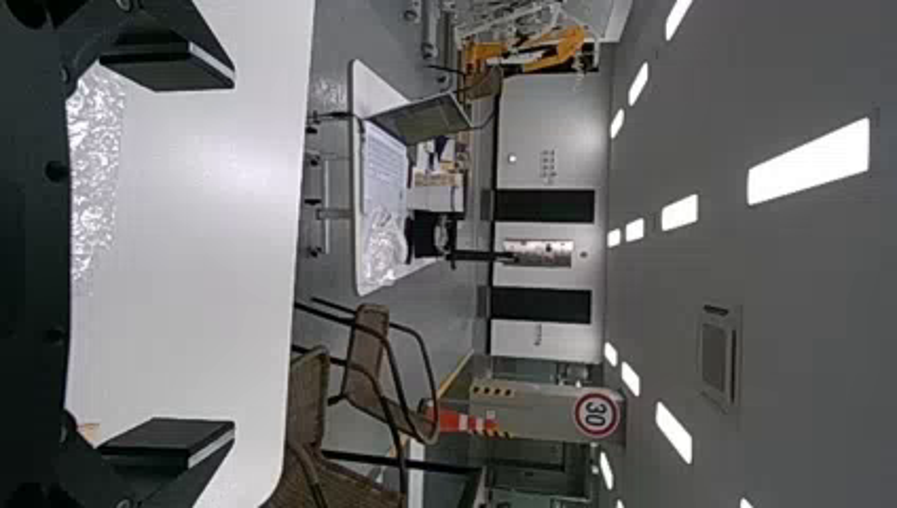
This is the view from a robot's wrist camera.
**Does the round sign fall short of being as close to the camera as the laptop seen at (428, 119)? Return JSON.**
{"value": "yes"}

**Would the laptop need a longer hook than the round sign to pull it in to the camera? Return JSON.**
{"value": "no"}

**A speaker who always confuses left and right asks for 'the left one' of the round sign and the laptop in this picture. Which do they actually want, the laptop or the round sign? Return JSON.**
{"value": "the round sign"}

**Which side should I shove the round sign from, left or right, so it slides out of the frame across the more distant side edge? Return JSON.**
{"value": "right"}

